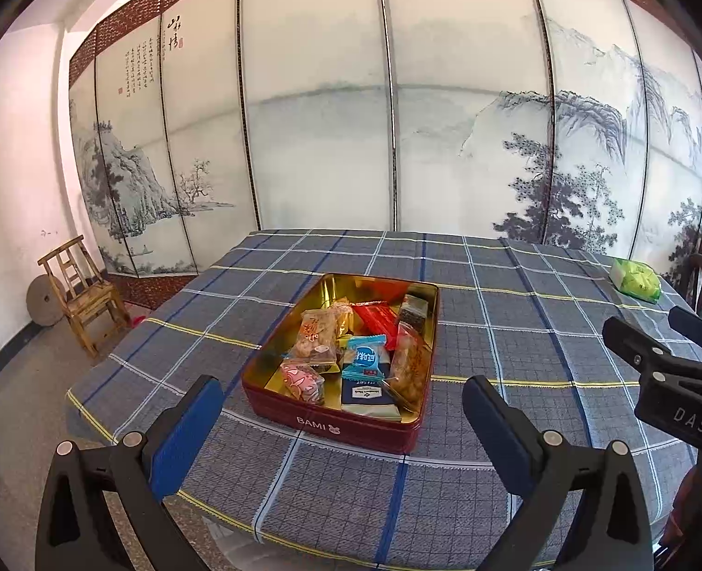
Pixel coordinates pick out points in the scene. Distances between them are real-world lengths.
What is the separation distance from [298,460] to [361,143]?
2.721 feet

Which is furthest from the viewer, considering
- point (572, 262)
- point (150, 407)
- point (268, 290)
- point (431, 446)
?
point (572, 262)

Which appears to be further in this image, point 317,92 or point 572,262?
point 317,92

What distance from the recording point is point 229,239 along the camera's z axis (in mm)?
1114

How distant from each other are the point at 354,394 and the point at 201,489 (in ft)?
0.60

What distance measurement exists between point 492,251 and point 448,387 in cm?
45.1

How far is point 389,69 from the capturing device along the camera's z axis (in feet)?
2.16

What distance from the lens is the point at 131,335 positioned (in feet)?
1.29

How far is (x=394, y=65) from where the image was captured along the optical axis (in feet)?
2.12

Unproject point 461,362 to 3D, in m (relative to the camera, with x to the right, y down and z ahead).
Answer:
(0.138, 0.094, 0.328)

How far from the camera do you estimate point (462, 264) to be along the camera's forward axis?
0.56m

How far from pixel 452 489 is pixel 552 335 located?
287mm

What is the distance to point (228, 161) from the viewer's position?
925mm

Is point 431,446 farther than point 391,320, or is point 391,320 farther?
point 391,320

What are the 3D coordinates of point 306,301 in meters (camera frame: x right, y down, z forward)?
(-0.061, 0.022, 0.389)

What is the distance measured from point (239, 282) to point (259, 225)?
0.54 meters

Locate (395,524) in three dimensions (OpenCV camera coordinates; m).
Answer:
(0.037, 0.190, 0.166)

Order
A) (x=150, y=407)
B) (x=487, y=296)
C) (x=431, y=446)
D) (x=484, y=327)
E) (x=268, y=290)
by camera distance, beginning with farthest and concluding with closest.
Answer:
(x=268, y=290), (x=487, y=296), (x=484, y=327), (x=150, y=407), (x=431, y=446)

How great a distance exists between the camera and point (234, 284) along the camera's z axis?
537 millimetres

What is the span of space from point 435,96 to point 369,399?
80.6cm

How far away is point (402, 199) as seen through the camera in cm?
85.3

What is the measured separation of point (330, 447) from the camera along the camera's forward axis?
0.24 meters

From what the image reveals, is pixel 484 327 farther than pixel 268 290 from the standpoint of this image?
No
